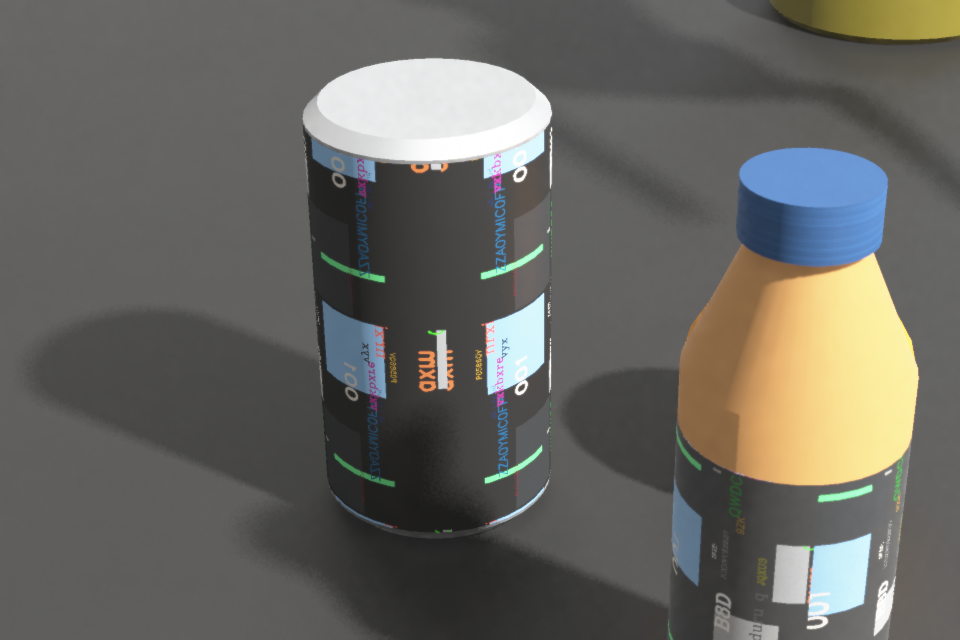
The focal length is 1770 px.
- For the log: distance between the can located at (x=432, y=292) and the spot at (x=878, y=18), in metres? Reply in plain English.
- Straight-line distance, the can located at (x=432, y=292) to the spot at (x=878, y=18): 0.453 meters.
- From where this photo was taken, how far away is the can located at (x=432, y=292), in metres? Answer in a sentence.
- Relative to the camera, the can located at (x=432, y=292) sits at a depth of 0.459 meters.
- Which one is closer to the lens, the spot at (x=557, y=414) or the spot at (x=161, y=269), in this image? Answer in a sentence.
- Out of the spot at (x=557, y=414) and the spot at (x=161, y=269), closest to the camera is the spot at (x=557, y=414).
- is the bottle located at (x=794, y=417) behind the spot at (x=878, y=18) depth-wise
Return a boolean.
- False
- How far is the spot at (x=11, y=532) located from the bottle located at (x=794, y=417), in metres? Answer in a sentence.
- The spot at (x=11, y=532) and the bottle located at (x=794, y=417) are 0.250 meters apart.
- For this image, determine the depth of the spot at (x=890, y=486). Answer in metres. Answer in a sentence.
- The depth of the spot at (x=890, y=486) is 0.377 meters.
